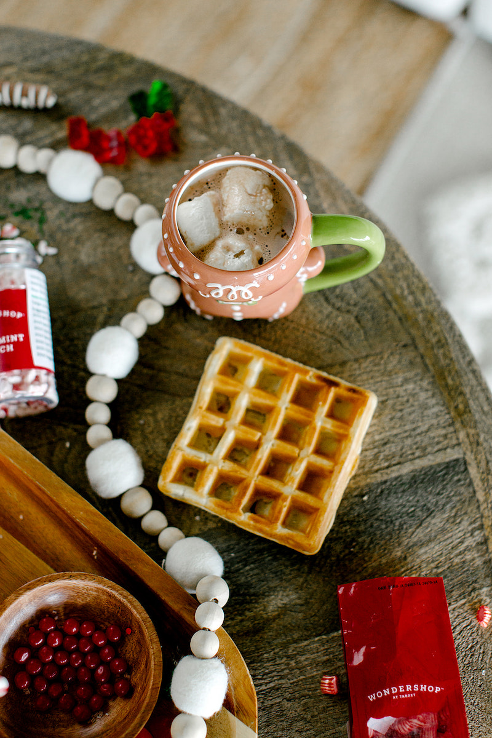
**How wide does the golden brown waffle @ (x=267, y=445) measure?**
Roughly 11.8 centimeters.

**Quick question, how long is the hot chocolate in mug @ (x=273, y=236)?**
I'd put the hot chocolate in mug @ (x=273, y=236) at 13.1 centimeters.

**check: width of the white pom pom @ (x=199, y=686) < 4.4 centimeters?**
Yes

